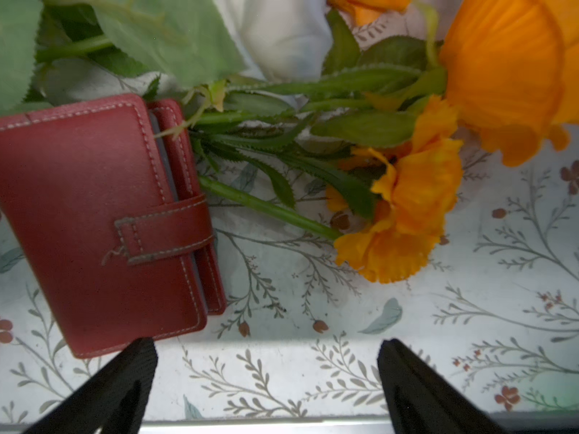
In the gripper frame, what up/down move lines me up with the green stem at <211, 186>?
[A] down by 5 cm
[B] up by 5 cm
B
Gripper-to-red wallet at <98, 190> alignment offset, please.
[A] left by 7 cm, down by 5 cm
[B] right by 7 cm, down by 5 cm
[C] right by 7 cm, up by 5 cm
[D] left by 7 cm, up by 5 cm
D
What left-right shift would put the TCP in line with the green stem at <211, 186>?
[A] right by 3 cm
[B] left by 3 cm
B
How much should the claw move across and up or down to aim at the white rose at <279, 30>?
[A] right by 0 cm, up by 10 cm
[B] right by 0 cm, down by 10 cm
A
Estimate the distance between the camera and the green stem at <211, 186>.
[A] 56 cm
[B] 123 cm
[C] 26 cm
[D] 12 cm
D
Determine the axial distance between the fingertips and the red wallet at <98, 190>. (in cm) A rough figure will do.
3 cm.
